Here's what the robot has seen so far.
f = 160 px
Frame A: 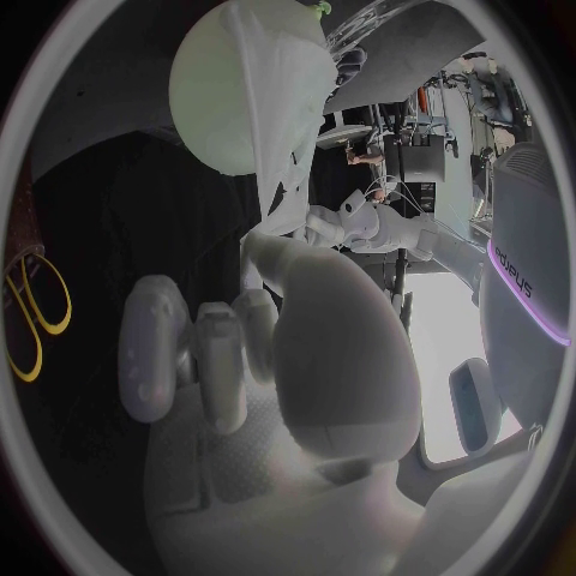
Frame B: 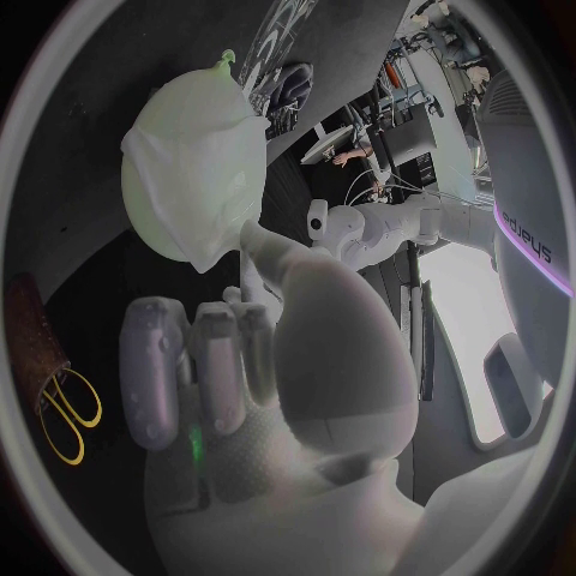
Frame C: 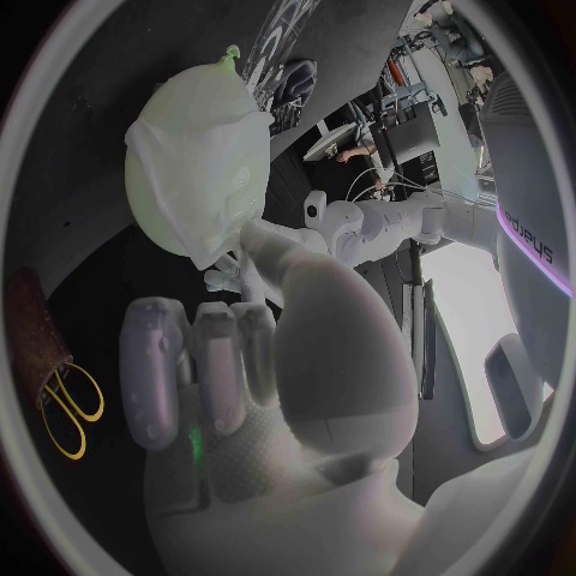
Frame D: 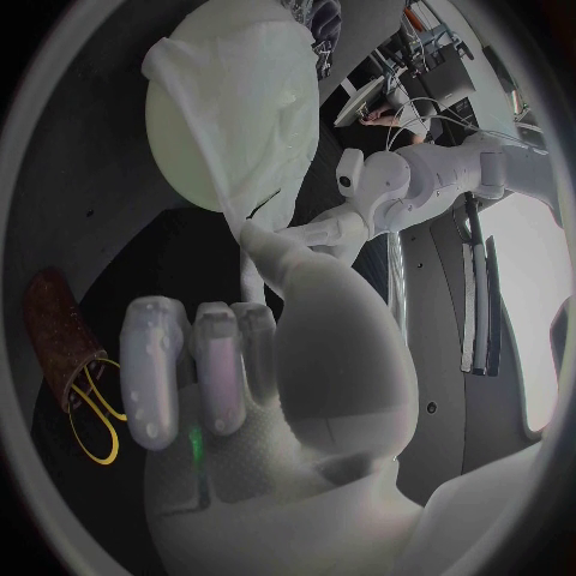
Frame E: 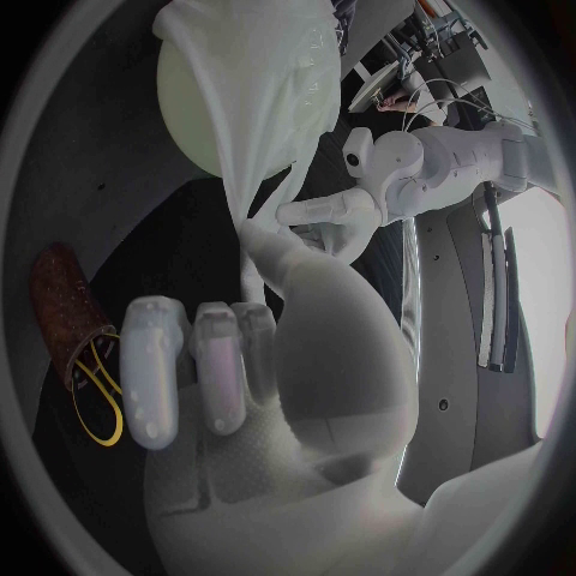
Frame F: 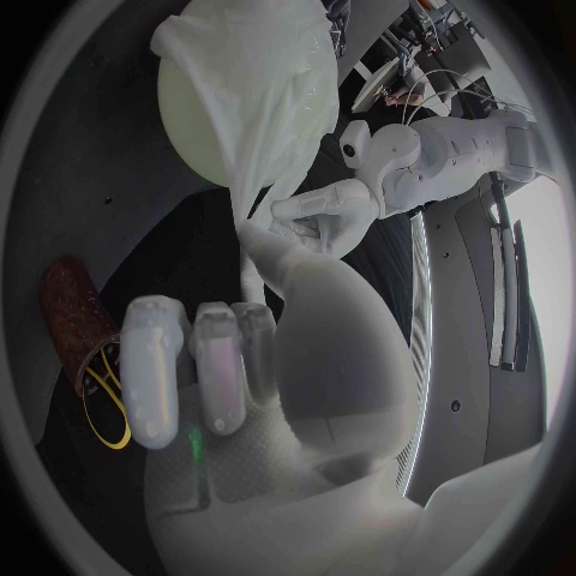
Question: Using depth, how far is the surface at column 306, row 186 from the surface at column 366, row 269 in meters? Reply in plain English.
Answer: roughly 0.611 metres

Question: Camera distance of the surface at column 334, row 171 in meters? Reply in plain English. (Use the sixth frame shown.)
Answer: Its depth is about 1.194 metres.

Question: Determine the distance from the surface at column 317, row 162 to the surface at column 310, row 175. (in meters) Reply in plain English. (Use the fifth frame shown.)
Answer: It's about 0.221 metres.

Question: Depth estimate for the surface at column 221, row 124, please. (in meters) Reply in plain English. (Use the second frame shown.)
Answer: 0.090 metres or so.

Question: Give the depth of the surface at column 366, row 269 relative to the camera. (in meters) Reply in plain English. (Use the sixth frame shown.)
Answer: It's roughly 1.051 metres from the lens.

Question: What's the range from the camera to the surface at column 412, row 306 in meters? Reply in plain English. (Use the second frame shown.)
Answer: Its depth is about 0.524 metres.

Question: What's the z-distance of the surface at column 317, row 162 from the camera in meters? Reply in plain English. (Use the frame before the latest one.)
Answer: 1.128 metres, roughly.

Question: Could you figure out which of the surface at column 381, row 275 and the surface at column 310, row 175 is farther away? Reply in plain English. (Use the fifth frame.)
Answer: The surface at column 381, row 275, by depth.

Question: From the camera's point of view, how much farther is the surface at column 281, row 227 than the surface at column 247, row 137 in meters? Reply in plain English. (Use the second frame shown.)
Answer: Roughly 1.352 metres farther from the camera.

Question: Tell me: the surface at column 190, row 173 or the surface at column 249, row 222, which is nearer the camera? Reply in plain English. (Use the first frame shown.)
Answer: The surface at column 190, row 173 is nearer the lens.

